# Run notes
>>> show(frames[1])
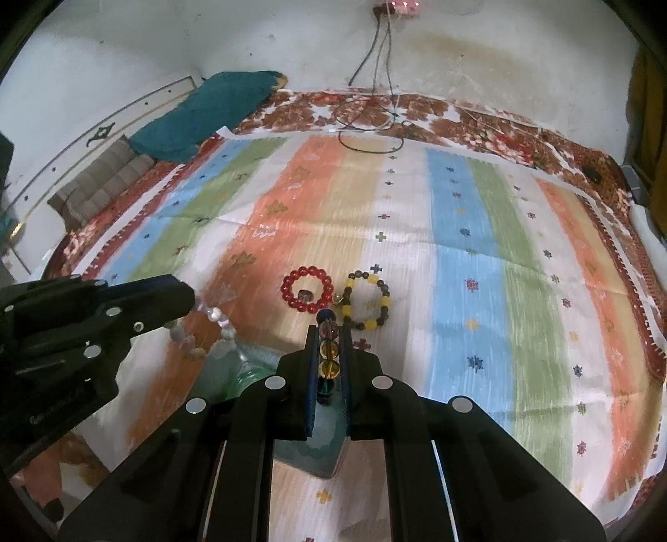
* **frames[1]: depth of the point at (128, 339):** 7.7 cm.
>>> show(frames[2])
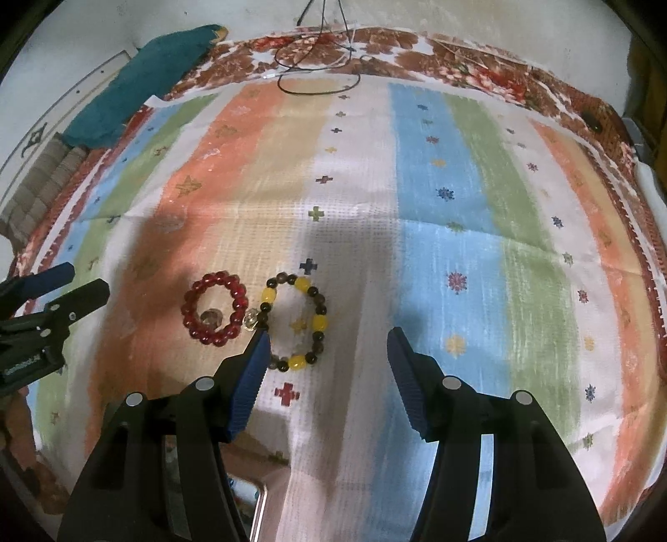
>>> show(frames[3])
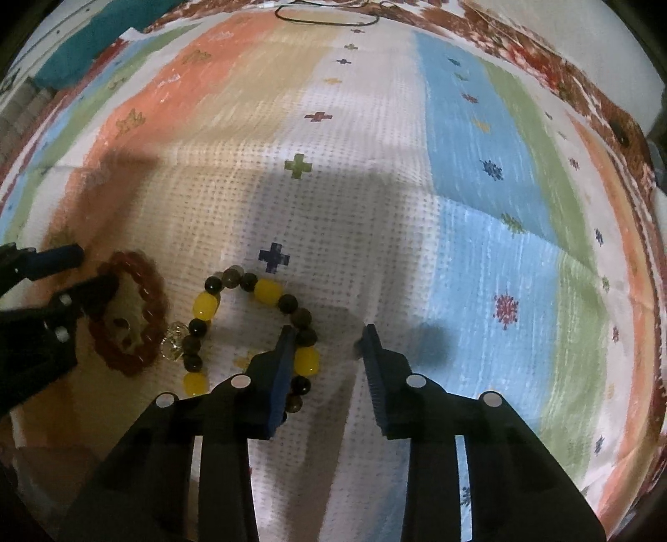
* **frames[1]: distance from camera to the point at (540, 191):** 48.6 cm.
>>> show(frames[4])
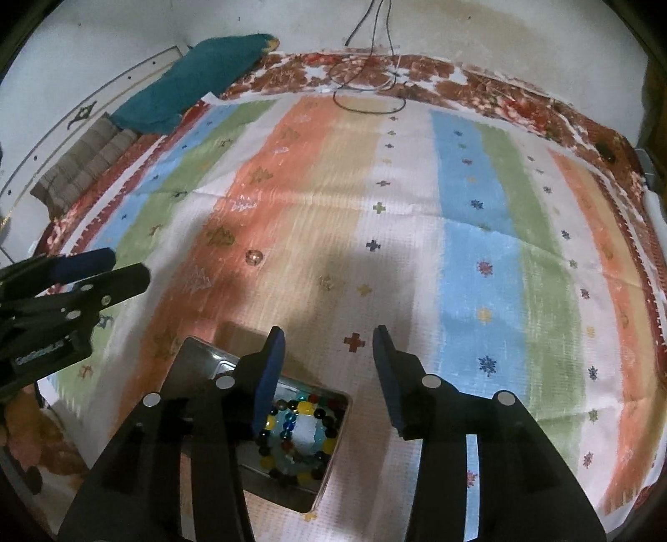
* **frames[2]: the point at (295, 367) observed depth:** 19.4 cm.
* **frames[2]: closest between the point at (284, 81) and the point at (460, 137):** The point at (460, 137).
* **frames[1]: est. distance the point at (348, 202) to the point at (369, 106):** 57.9 cm.
